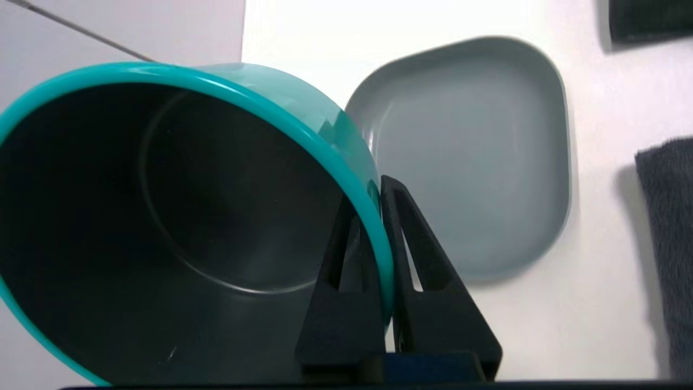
Along the camera's viewing axis, the spot at pixel 274,344 is 0.106 m out.
The z-distance from the camera to the spot at pixel 412,78 is 0.249 m.
The spot at pixel 123,181 appears at a camera distance of 0.102 m.
Comparing how far the spot at pixel 179,319 and the spot at pixel 482,353 are from the camera, the farther is the spot at pixel 179,319.
The camera is separated from the spot at pixel 144,210 by 0.110 m.
Looking through the camera, the spot at pixel 190,119 is about 0.102 m away.
distance from the spot at pixel 412,78 to the spot at pixel 144,210 is roughly 0.200 m
Measured point to point, the spot at pixel 190,119 and the spot at pixel 179,319 are 0.060 m apart.
